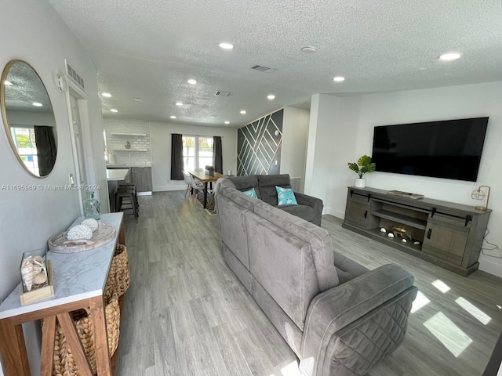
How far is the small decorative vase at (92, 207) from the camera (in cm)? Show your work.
Edges: (92, 190), (91, 218)
Actual size ≈ 24.6 cm
Size in the image = √((92 − 91)² + (218 − 190)²) = 28 px
Focal length ≈ 210 px
Distance = focal length × actual size ÷ size in the image = 210 × 24.6 ÷ 28 = 184.5 cm
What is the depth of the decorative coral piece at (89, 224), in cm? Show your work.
Edges: (84, 219), (97, 228)
Actual size ≈ 12.1 cm
Size in the image = √((97 − 84)² + (228 − 219)²) = 16 px
Distance = focal length × actual size ÷ size in the image = 210 × 12.1 ÷ 16 = 158.8 cm
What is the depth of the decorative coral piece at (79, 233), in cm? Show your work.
Edges: (66, 233), (93, 232)
Actual size ≈ 17.2 cm
Size in the image = √((93 − 66)² + (233 − 232)²) = 27 px
Distance = focal length × actual size ÷ size in the image = 210 × 17.2 ÷ 27 = 133.8 cm
